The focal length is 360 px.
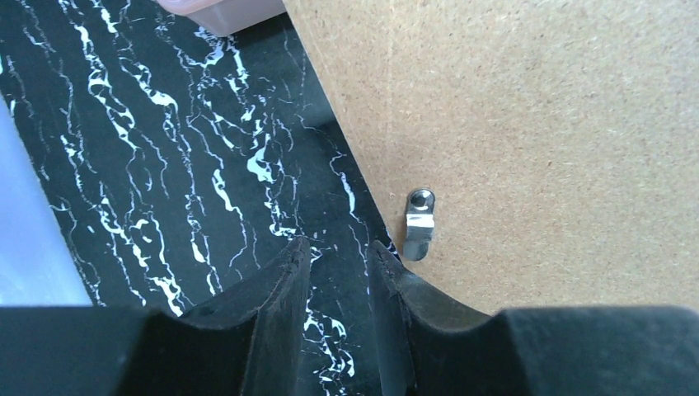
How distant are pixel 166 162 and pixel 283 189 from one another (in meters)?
0.144

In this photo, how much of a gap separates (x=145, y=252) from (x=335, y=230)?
0.233m

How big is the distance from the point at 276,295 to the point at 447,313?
40mm

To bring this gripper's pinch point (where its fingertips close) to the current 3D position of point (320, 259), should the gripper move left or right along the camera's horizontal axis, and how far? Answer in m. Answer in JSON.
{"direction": "left", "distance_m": 0.025}

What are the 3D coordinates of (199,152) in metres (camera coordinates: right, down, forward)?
(-0.171, -0.059, 0.423)

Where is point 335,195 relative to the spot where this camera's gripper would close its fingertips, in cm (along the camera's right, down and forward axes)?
(-0.6, -2.4, 27.9)

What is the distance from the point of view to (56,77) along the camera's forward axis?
0.414m

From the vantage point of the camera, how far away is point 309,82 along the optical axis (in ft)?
1.369

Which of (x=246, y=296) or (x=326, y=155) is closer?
(x=246, y=296)

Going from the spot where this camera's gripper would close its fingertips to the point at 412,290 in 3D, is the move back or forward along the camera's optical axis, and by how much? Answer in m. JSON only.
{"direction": "back", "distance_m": 0.060}

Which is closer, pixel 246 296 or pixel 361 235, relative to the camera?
pixel 246 296

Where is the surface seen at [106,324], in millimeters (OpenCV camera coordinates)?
(-22, 11, 32)

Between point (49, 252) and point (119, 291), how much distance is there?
3.59 inches

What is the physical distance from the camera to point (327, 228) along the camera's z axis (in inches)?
17.00

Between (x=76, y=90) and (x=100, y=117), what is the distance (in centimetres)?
4.2

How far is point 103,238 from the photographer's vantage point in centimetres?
43.0

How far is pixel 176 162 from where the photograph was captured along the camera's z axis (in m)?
0.424

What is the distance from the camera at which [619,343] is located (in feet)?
0.104

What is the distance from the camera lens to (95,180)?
424mm

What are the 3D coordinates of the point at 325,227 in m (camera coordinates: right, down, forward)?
(-0.021, 0.031, 0.432)

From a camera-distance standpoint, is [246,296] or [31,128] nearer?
[246,296]

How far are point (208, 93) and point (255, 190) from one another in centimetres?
12.7

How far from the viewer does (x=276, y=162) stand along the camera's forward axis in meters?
0.425

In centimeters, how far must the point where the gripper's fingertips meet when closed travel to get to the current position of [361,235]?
28.5

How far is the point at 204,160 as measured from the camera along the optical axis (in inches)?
16.69
